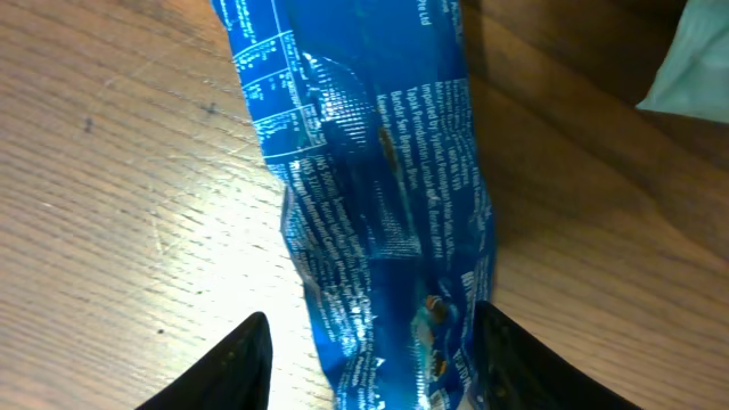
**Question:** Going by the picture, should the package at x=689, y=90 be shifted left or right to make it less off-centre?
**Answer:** Left

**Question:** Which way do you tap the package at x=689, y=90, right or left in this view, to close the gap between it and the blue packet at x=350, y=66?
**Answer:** Left

